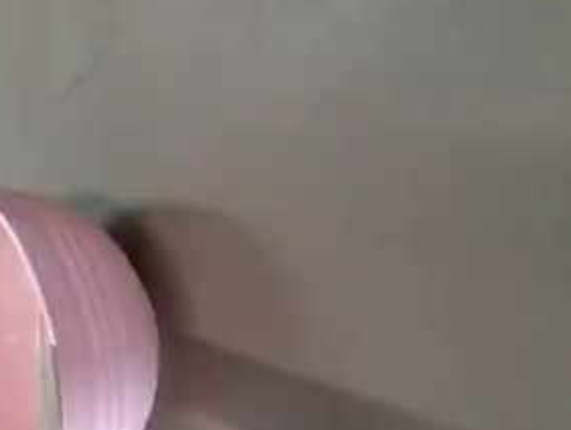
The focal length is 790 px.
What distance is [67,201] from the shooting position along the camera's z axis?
1.012 feet

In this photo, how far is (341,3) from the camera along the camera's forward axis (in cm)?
20.3

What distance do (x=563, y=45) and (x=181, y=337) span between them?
151mm

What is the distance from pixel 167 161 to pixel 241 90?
4.3 cm

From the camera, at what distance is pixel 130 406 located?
23.8cm

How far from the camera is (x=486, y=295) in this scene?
0.183 metres

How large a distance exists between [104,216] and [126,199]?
0.018 m

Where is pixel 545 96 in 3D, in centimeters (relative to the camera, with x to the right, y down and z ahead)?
(5.0, -2.3, 17.0)

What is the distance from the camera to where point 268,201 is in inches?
8.98

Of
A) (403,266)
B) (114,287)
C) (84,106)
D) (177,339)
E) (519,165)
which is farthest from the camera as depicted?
(84,106)

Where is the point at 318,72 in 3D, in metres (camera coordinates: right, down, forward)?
(0.008, -0.036, 0.210)

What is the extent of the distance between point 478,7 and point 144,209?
0.134m

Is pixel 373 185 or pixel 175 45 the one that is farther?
pixel 175 45

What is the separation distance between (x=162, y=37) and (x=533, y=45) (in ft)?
0.408

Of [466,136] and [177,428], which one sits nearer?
[466,136]

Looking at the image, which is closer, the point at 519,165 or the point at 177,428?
the point at 519,165

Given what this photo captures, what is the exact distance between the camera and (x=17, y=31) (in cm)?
32.4

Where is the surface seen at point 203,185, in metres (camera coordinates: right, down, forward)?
(-0.026, -0.009, 0.247)

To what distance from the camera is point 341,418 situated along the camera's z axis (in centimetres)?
21.6

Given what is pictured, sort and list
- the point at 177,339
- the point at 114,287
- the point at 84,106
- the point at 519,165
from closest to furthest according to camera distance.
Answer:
the point at 519,165
the point at 114,287
the point at 177,339
the point at 84,106

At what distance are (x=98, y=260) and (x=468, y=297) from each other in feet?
0.371

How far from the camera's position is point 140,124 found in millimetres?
268

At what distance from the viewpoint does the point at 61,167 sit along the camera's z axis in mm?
310
